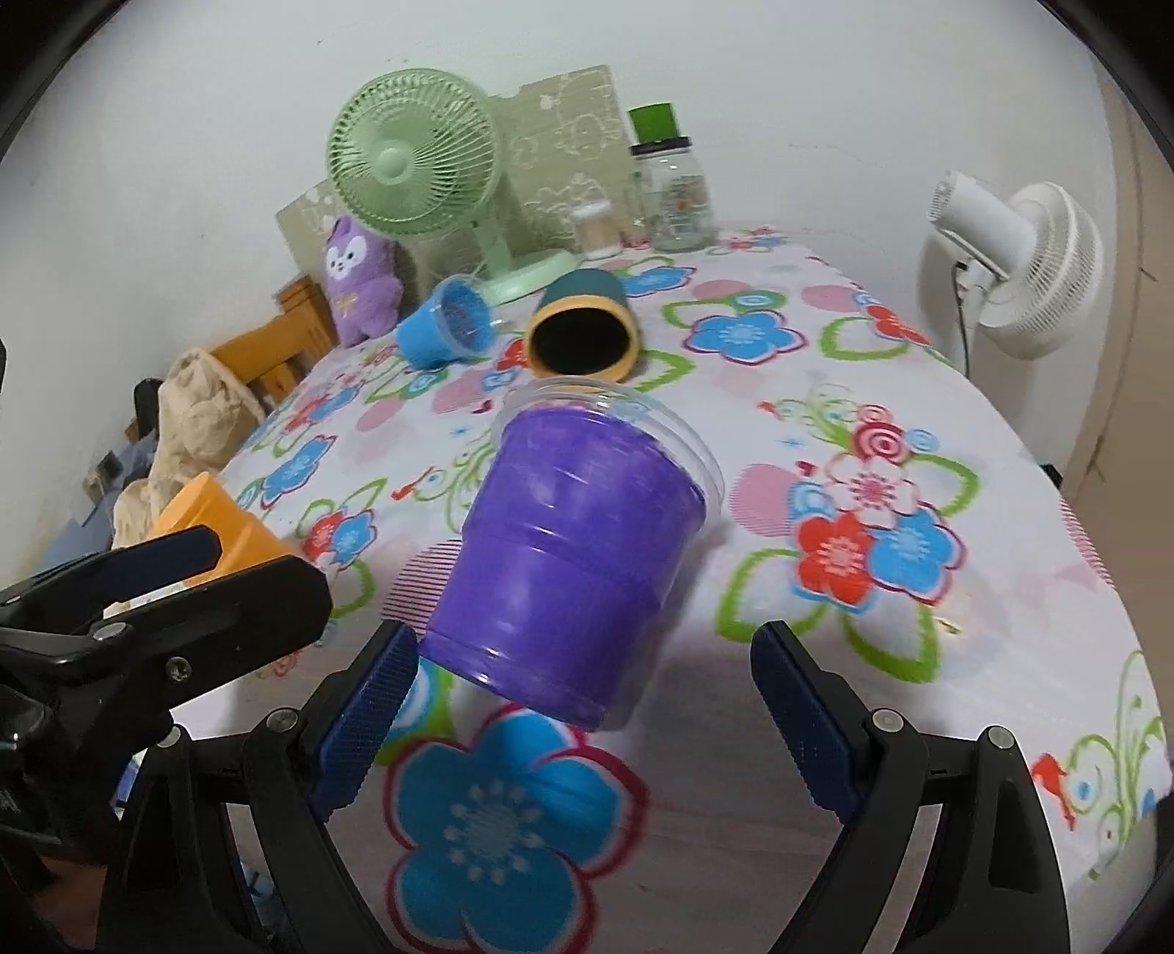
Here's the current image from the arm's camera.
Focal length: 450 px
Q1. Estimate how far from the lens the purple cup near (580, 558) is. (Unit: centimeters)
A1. Close to 10.0 centimeters.

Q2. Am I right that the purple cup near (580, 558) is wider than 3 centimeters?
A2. Yes

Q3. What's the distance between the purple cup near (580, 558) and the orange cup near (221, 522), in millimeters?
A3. approx 193 millimeters

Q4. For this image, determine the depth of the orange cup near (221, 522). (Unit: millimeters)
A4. Around 172 millimeters.

